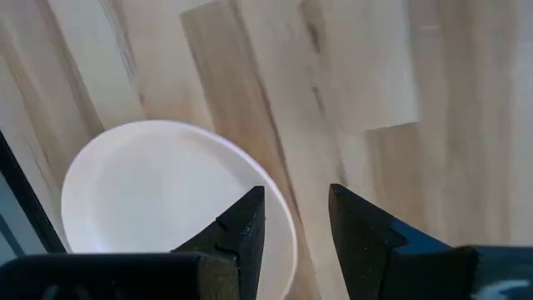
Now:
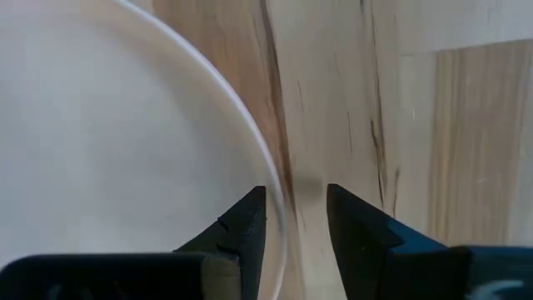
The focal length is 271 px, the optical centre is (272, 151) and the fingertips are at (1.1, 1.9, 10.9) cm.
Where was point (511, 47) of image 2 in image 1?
[407, 128]
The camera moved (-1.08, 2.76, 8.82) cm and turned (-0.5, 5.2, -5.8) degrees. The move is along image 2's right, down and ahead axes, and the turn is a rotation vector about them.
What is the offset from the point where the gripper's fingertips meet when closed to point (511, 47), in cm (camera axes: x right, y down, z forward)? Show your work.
In image 1: (407, 128)
Lens distortion: small
With the camera's turn undone = (407, 128) rotated by (0.5, -5.2, 5.8) degrees = (379, 139)
Disparity in x = 379 - 511 = -132 px
Pixels from centre = 379 - 272 = 107 px
Depth = (focal length × move right - pixels from centre × move ahead) / disparity = (271 × (-1.08) - 107 × 8.82) / (-132) = (-292.68 - 943.74) / (-132) = -1236.42 / (-132) = 9.4 cm
Right of the camera = (x - centre x) × depth / focal length = (511 - 272) × 9.4 / 271 = 8.3 cm
Down from the camera = (y - centre y) × depth / focal length = (47 - 151) × 9.4 / 271 = -3.6 cm
Offset = (right, down, depth) - fingertips = (8.3, -3.6, 9.4) - (1.1, 1.9, 10.9) = (7.2, -5.5, -1.5) cm
Between the fingers? no
